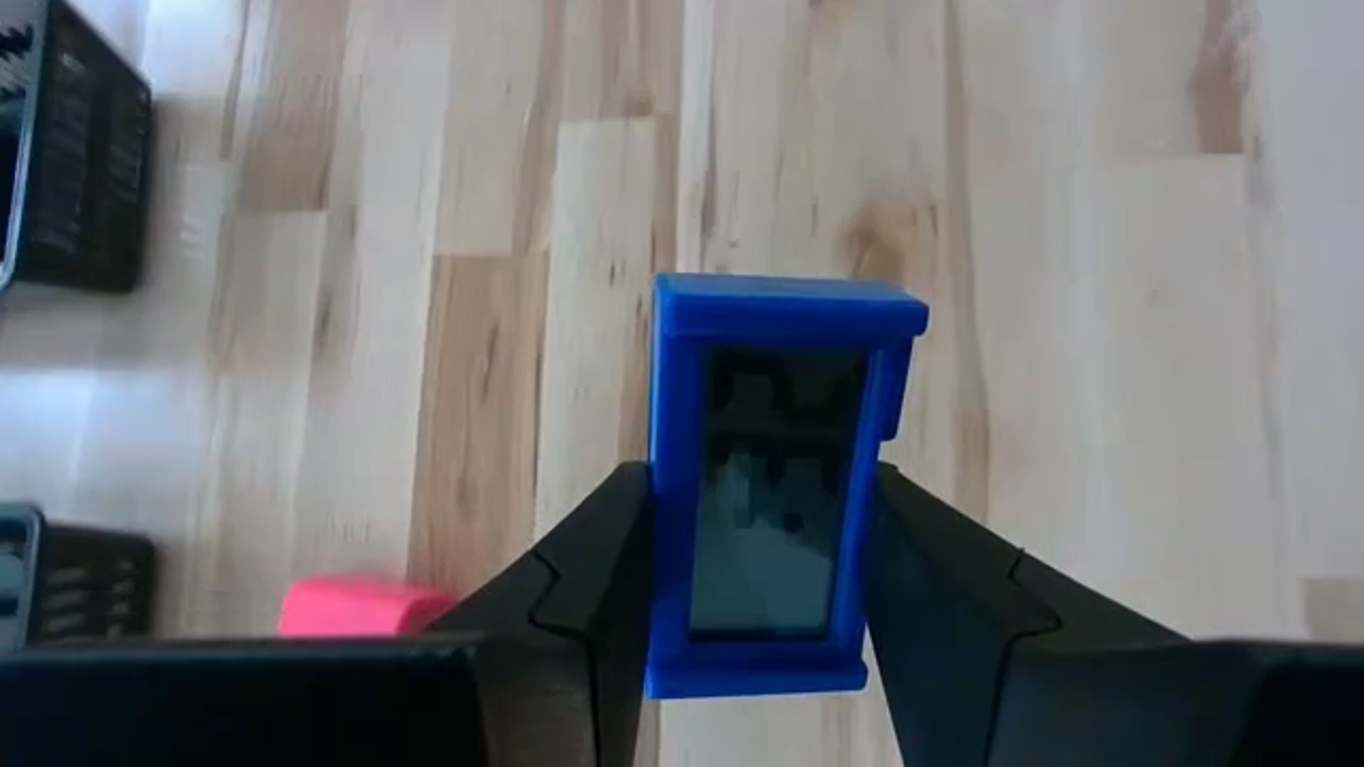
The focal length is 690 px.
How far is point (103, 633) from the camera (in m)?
0.22
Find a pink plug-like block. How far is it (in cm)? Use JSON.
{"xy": [337, 606], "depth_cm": 20.1}
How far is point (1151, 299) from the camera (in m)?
0.21
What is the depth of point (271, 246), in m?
0.26
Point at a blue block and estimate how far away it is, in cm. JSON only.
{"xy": [778, 350], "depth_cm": 8.9}
